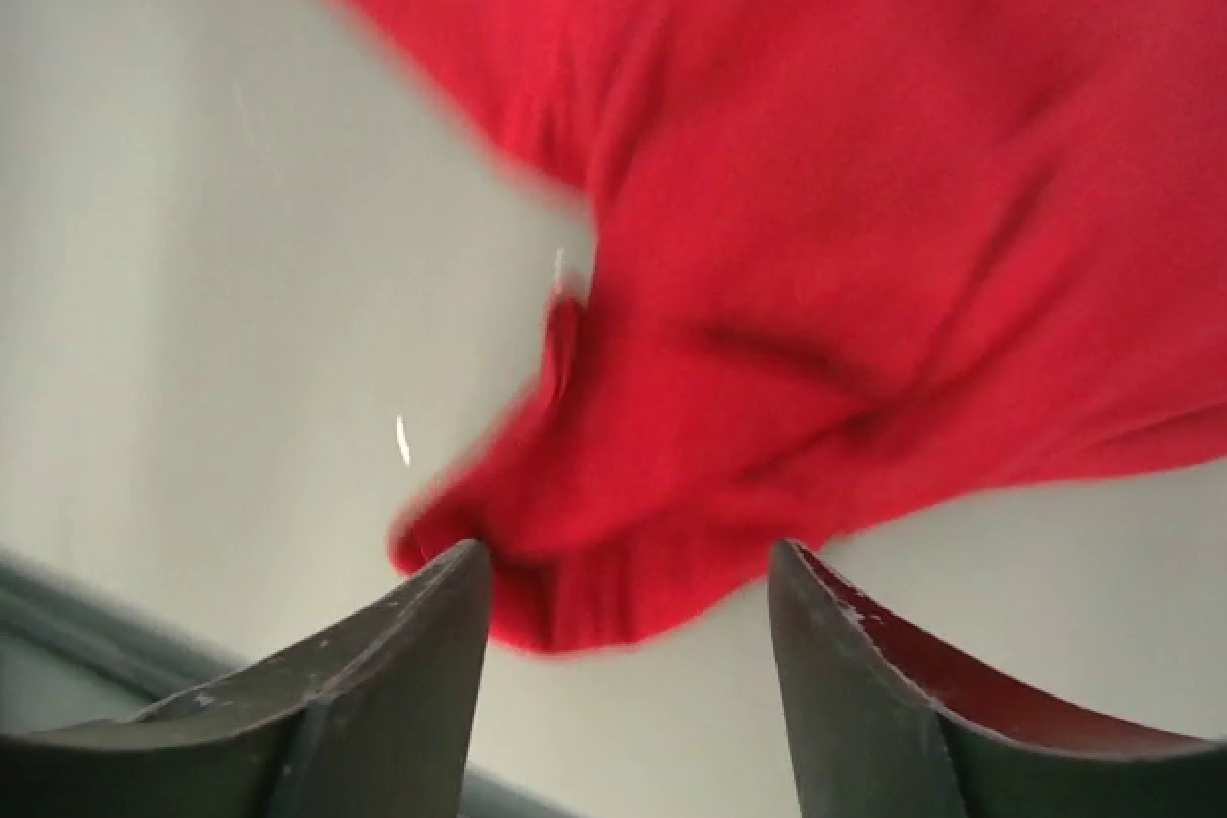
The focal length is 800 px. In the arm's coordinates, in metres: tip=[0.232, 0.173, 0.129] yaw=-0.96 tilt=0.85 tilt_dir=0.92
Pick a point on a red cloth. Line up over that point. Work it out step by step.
Red cloth: pixel (946, 215)
Where the gripper would land: (743, 487)
Gap right in the picture ≈ 0.057 m
Gap up in the picture ≈ 0.076 m
Picture right, in the arm's axes = (cos(yaw), sin(yaw)) = (cos(-0.96), sin(-0.96)) = (0.574, -0.819)
Picture up, in the arm's axes = (-sin(yaw), cos(yaw)) = (0.819, 0.574)
Move = gap right · picture right + gap up · picture up = 0.057 · (0.574, -0.819) + 0.076 · (0.819, 0.574) = (0.095, -0.003) m
Target = tip + move = (0.232, 0.173) + (0.095, -0.003) = (0.327, 0.170) m
Distance to move = √(0.095² + (-0.003)²) = 0.095 m
Lined up before the move (within 0.02 m)? 0.095 ≥ 0.02, so no
